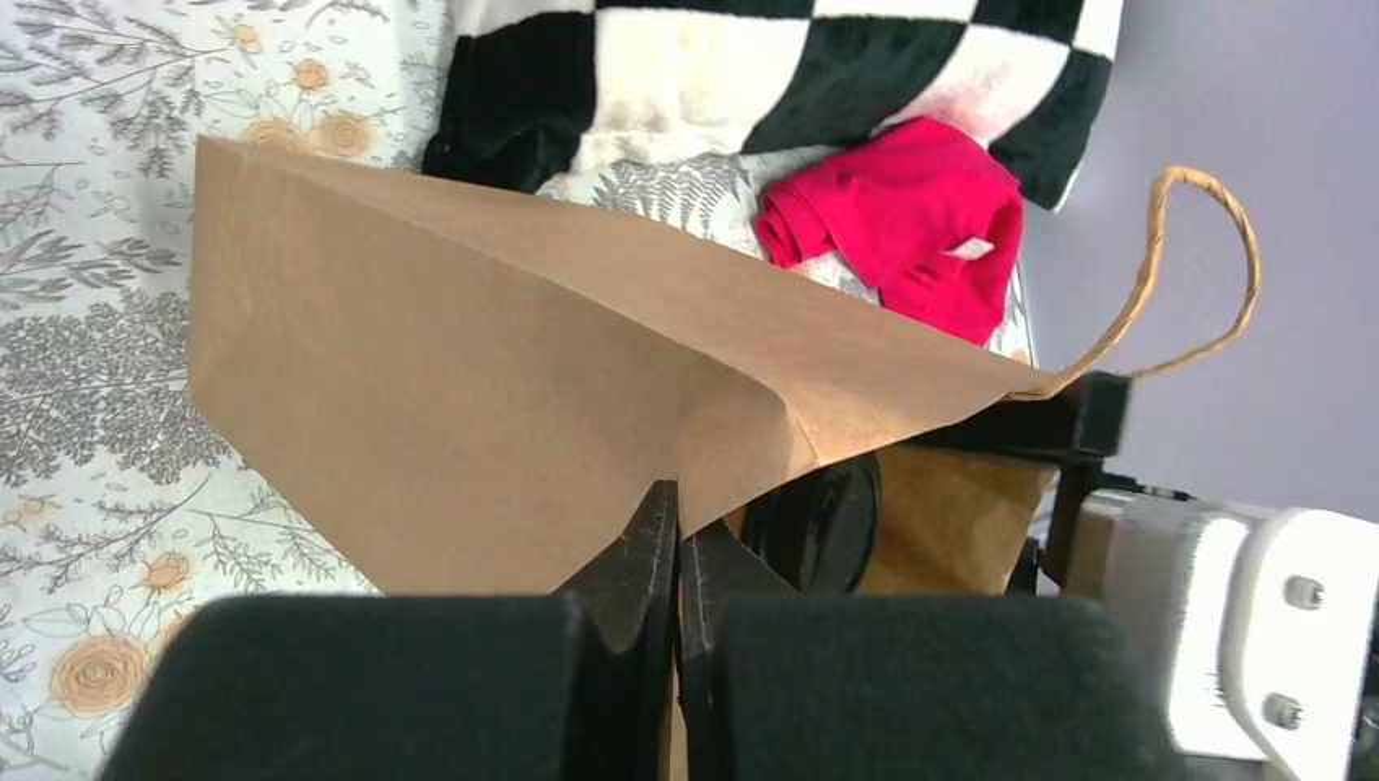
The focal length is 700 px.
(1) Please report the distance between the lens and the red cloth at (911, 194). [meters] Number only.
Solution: 0.605
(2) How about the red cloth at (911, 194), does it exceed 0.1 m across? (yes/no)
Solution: Yes.
